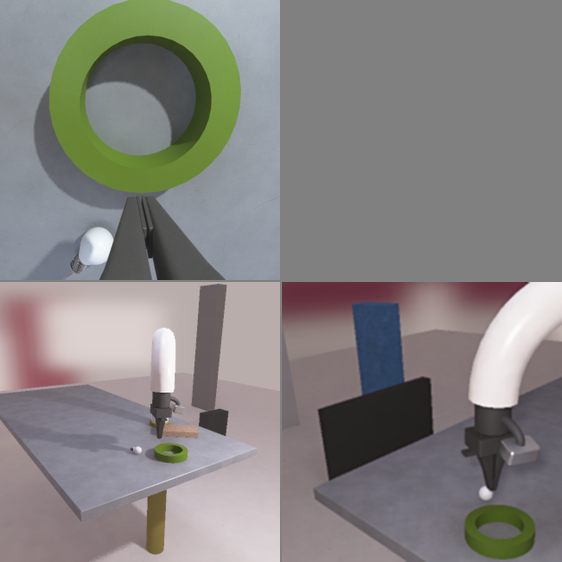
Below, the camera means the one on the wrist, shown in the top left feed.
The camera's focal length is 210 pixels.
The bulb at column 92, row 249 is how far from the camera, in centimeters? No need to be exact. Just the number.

14

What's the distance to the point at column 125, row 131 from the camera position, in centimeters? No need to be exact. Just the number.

15

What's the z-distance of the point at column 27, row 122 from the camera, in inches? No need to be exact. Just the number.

5

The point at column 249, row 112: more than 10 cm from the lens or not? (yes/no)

yes

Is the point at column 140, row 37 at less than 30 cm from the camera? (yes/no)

yes

